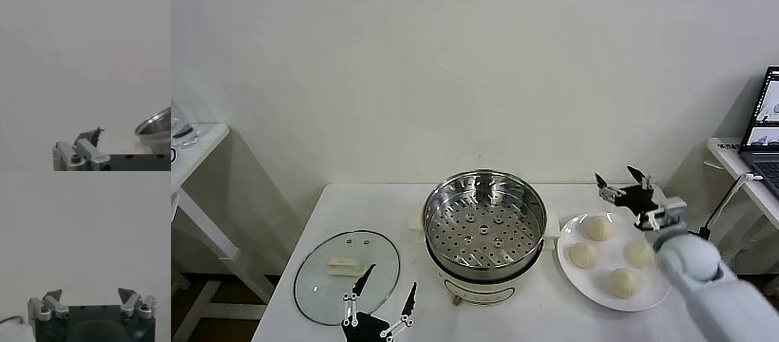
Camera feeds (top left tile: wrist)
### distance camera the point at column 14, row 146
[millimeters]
710 mm

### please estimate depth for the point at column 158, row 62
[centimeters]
72.5 cm

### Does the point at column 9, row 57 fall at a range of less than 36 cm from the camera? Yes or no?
no

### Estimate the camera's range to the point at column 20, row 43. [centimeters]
71.8 cm

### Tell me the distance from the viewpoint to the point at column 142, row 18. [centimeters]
73.3 cm

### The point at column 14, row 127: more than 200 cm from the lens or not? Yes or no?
no

